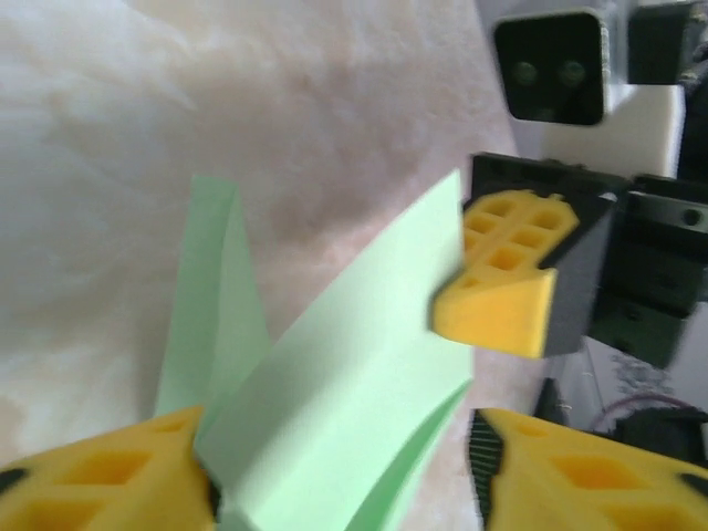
(1) What's the range from the camera to the spot at [604, 375]? Roughly is fine.
Solution: The estimated depth of the spot at [604, 375] from the camera is 70 cm.
(2) How far away from the viewer does the spot at [169, 96] sit? Roughly is fine.
Solution: The estimated depth of the spot at [169, 96] from the camera is 18 cm.
(3) How long would a straight line from the spot at [247, 210] to the spot at [169, 96] be? Roughly is fine.
Solution: Straight-line distance, the spot at [247, 210] to the spot at [169, 96]: 6 cm.
(4) How much is the distance from the spot at [21, 393] to the spot at [604, 375]? Roughly is fine.
Solution: Taking depth into account, the spot at [21, 393] and the spot at [604, 375] are 78 cm apart.
(5) Can you tell how far the spot at [21, 393] is from the camera? Roughly is fine.
Solution: The camera depth at the spot at [21, 393] is 12 cm.
